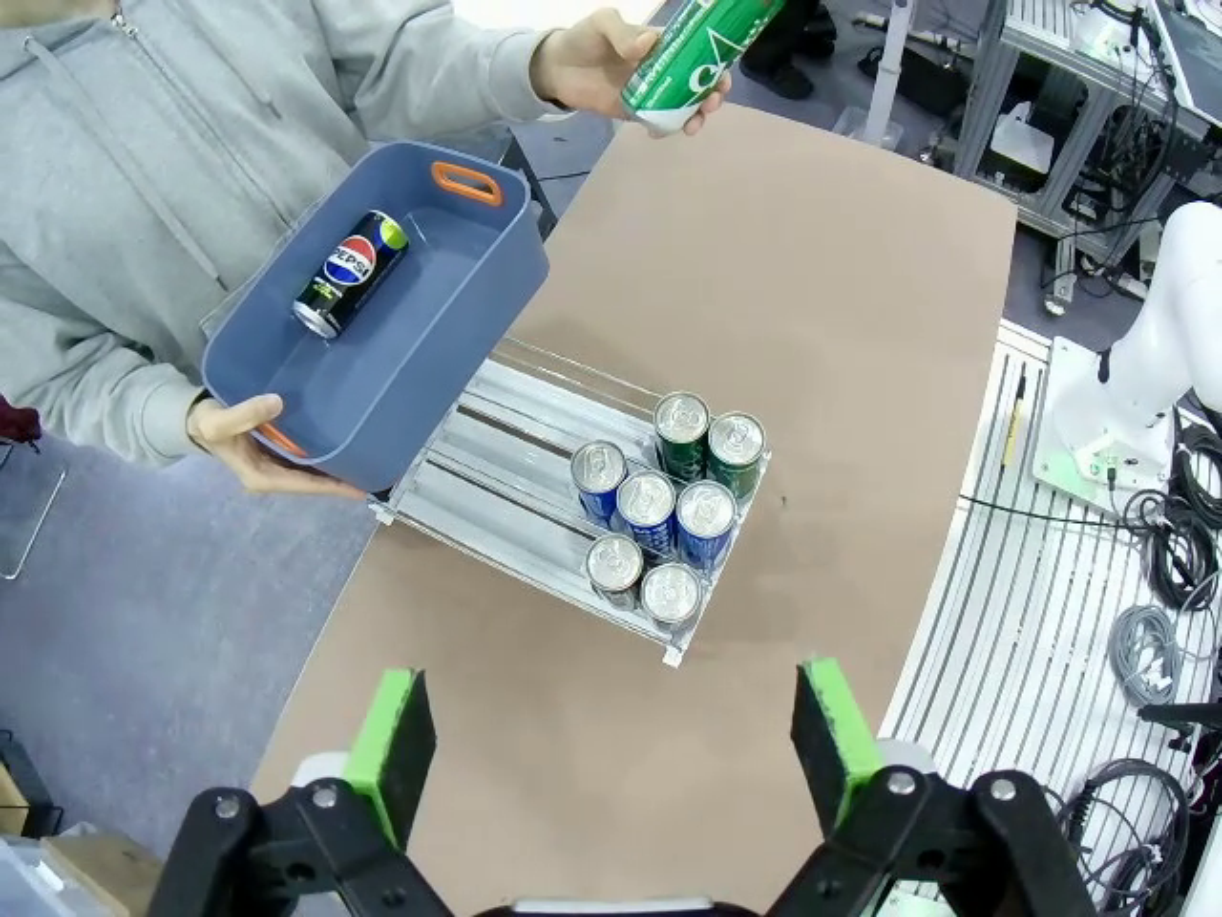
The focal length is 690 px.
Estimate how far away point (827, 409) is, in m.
0.762
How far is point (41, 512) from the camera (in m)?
1.868
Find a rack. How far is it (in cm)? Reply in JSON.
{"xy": [489, 488], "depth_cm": 76.3}
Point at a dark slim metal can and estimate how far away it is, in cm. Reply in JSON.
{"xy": [736, 434], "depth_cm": 60.8}
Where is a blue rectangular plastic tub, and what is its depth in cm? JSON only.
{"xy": [434, 323], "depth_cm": 48.8}
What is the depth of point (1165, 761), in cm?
66.6
